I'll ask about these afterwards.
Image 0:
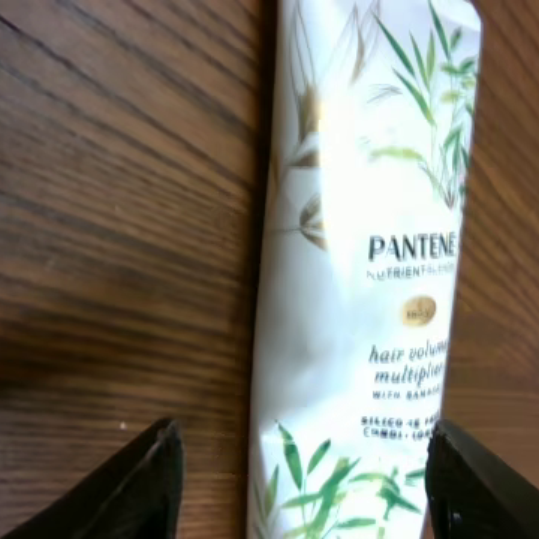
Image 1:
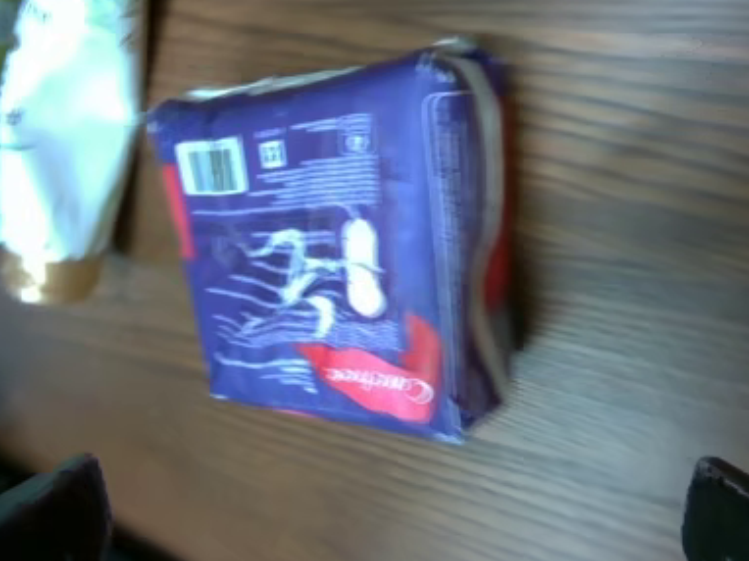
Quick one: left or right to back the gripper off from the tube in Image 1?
right
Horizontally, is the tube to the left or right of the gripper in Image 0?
right
